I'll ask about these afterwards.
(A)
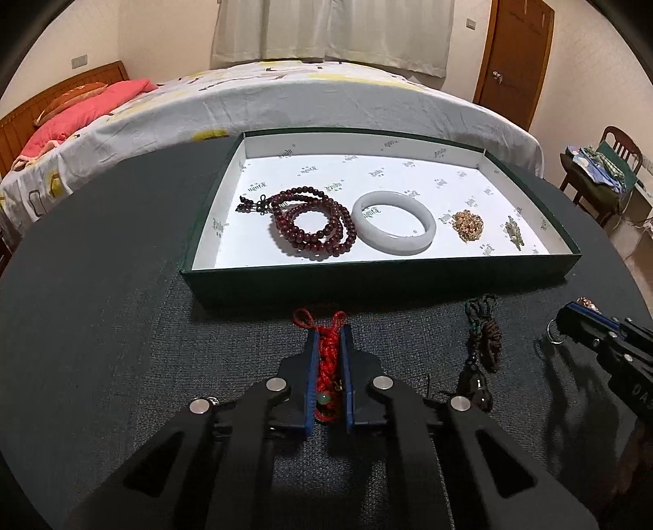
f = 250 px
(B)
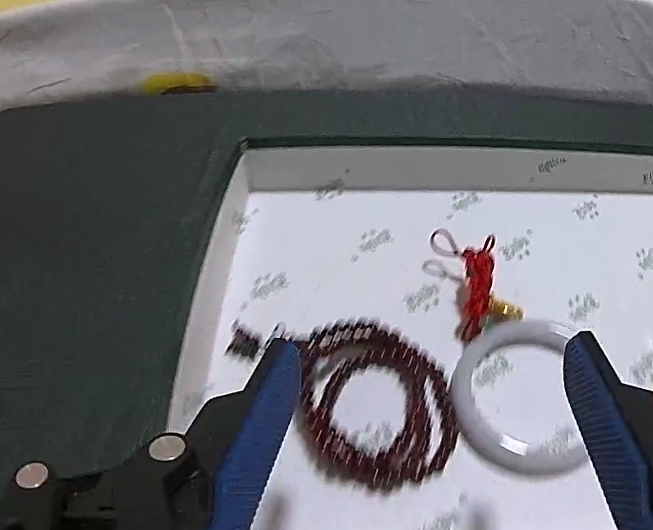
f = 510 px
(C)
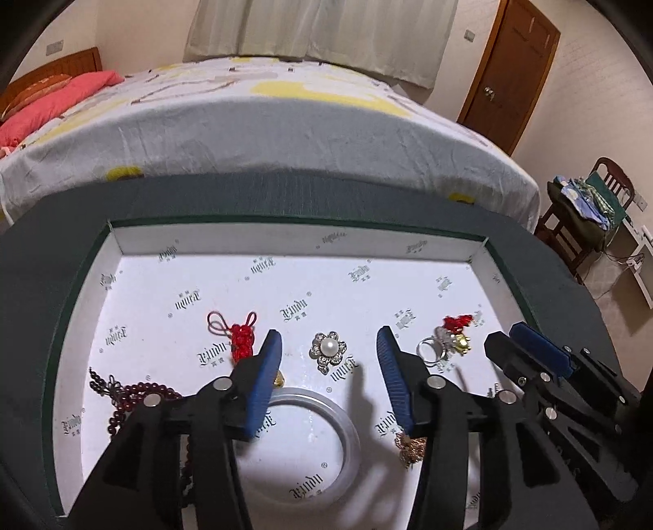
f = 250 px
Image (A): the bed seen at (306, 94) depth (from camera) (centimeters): 38
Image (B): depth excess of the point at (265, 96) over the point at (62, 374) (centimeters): 20
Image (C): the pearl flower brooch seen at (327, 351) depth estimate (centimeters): 15
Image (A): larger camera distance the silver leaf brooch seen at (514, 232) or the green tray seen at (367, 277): silver leaf brooch
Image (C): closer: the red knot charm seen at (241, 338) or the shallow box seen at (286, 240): red knot charm
